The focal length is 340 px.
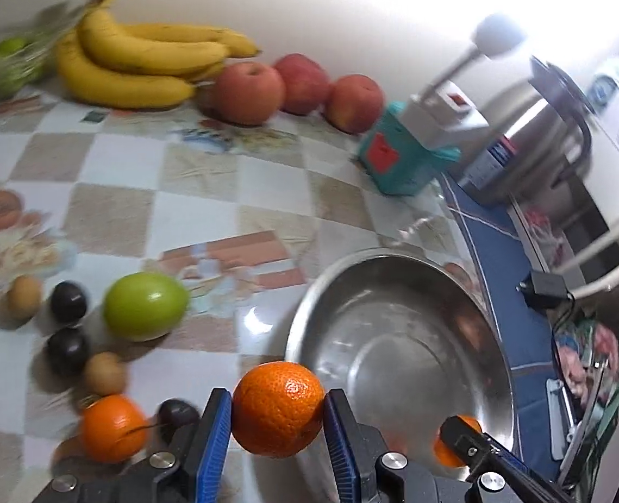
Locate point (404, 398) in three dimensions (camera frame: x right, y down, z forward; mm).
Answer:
(78, 113, 237)

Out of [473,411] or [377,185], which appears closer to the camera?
[473,411]

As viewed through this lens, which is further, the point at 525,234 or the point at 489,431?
the point at 525,234

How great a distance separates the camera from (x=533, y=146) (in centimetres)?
41.4

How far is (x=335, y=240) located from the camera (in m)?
0.290

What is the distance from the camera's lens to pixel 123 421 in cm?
12.2

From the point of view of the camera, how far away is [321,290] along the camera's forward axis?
214 millimetres

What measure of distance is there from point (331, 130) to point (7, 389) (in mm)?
416

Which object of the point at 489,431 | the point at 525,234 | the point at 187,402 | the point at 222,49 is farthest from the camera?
the point at 525,234

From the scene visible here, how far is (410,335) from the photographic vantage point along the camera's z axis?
0.895ft

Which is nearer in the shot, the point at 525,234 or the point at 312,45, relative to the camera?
the point at 312,45

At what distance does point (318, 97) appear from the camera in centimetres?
36.7

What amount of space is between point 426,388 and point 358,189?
0.683ft

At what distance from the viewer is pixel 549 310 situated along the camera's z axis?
1.457 feet

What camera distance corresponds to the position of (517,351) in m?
0.346

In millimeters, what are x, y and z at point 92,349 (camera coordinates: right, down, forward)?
(-127, 53, 160)

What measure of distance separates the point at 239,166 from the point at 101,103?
16.0 centimetres

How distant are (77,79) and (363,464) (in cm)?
37.3

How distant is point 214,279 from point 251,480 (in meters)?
0.134

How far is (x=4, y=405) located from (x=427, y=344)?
1.063 ft

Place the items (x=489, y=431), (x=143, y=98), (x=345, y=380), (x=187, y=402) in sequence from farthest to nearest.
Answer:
(x=143, y=98) → (x=489, y=431) → (x=345, y=380) → (x=187, y=402)

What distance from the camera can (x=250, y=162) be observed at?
0.300 metres

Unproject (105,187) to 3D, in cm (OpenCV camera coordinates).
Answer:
(-15.4, -5.6, 22.0)
